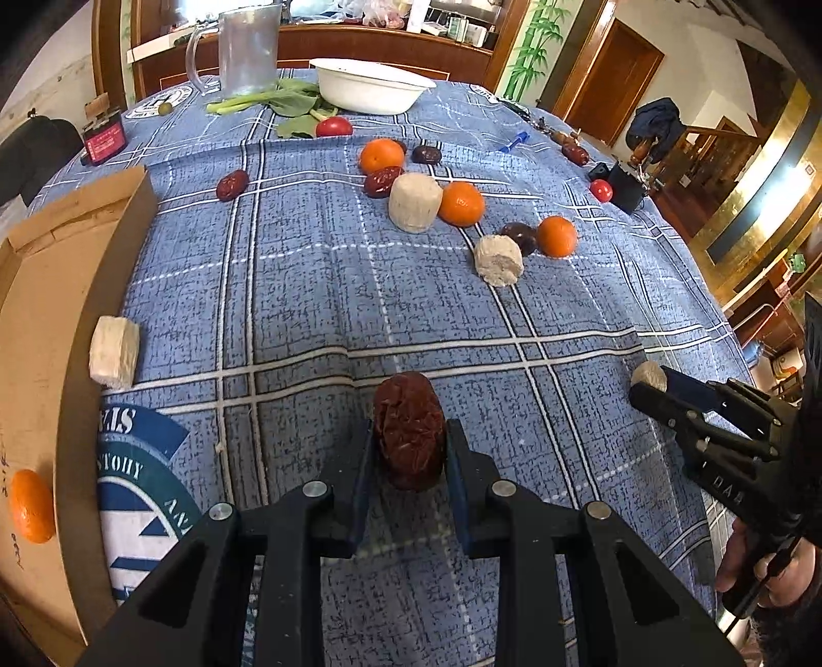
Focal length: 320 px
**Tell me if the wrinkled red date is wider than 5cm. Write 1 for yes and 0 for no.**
0

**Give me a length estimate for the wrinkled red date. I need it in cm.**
4.5cm

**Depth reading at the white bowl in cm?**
24.1cm

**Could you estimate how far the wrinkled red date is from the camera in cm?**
10.7cm

